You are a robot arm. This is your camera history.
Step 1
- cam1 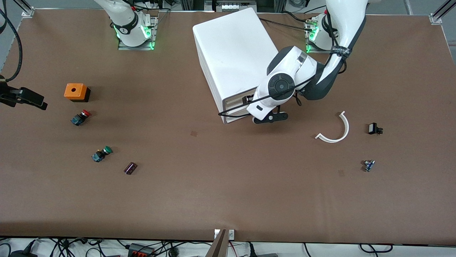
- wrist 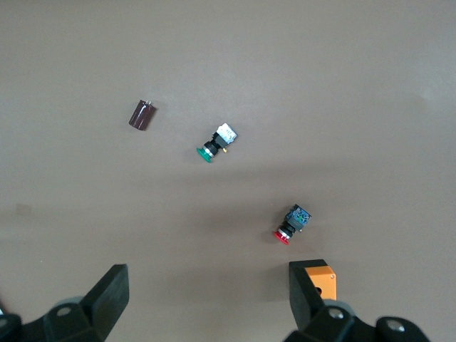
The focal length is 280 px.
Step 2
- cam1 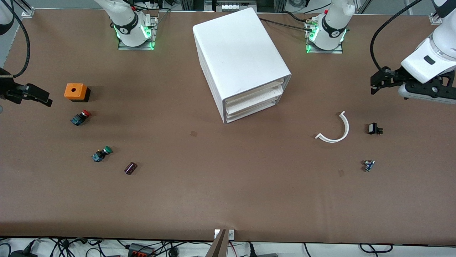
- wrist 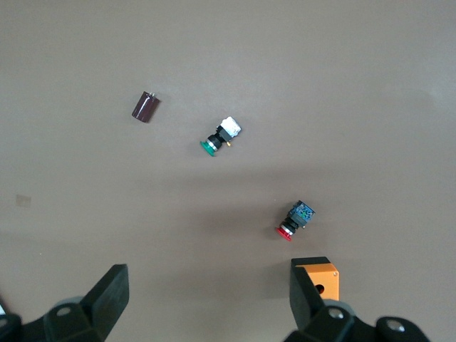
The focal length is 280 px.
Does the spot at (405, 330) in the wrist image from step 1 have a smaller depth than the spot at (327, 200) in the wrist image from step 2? Yes.
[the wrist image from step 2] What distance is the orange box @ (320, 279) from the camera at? 0.517 meters.
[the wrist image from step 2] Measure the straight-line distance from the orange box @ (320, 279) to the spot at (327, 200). 0.154 meters.
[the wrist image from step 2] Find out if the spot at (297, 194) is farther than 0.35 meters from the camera Yes.
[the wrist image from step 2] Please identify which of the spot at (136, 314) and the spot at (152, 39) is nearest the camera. The spot at (152, 39).
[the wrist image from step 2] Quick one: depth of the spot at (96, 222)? 0.563 meters.
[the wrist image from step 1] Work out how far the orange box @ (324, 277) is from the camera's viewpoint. 0.523 meters.
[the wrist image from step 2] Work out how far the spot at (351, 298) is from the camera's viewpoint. 0.590 meters.
